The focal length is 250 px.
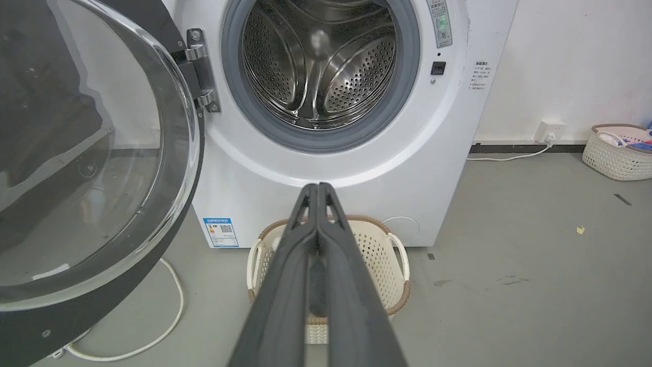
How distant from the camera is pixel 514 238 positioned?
0.737m

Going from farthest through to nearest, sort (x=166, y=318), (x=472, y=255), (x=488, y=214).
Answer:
(x=488, y=214)
(x=472, y=255)
(x=166, y=318)

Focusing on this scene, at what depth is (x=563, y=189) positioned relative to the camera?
903 mm

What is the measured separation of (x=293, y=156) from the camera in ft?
1.734

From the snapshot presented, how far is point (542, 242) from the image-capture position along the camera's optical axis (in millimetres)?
720

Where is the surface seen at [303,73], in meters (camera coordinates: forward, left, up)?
(0.768, 0.072, 0.341)

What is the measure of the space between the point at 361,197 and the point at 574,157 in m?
1.149

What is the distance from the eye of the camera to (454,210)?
834 mm

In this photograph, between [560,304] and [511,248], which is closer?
[560,304]

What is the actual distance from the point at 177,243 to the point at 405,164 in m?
0.663

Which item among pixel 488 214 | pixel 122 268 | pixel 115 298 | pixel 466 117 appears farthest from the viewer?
pixel 488 214

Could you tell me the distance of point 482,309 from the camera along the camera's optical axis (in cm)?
57.1

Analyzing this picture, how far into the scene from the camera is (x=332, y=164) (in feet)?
1.766

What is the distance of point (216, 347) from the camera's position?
510mm

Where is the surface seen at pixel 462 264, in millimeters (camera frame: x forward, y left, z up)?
(671, -362, -216)

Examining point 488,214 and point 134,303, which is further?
point 488,214

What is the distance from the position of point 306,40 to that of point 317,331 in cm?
73.3

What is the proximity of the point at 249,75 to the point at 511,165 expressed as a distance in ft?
3.604

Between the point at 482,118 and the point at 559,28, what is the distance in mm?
382

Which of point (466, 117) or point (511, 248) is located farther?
point (511, 248)

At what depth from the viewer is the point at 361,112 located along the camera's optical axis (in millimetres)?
502

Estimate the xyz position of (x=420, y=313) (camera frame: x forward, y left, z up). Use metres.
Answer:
(0.568, -0.211, -0.293)

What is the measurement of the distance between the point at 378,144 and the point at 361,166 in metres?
0.059
